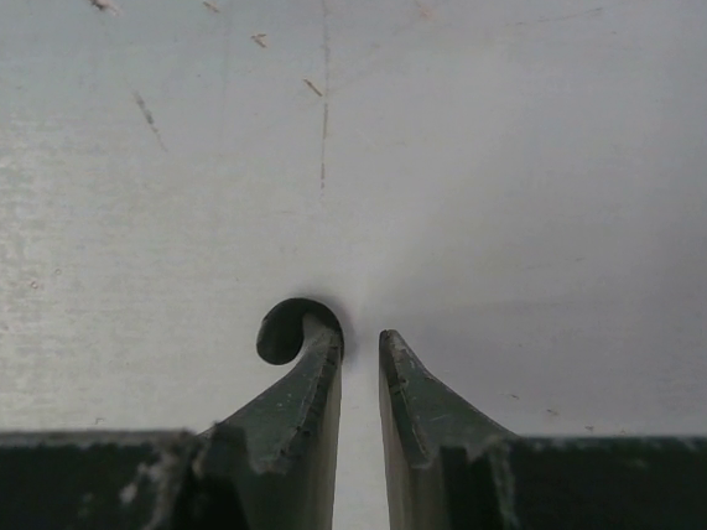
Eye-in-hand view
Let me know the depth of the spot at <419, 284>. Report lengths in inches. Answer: It's roughly 6.5in from the lens.
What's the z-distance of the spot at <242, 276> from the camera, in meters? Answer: I'd say 0.161m.
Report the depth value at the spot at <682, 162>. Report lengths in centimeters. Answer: The camera is 16.4cm from the spot at <682, 162>.
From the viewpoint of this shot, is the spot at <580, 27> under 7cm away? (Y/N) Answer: N
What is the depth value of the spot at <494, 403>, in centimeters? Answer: Around 17.4cm.
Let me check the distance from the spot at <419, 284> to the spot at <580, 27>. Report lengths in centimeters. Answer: 8.9cm
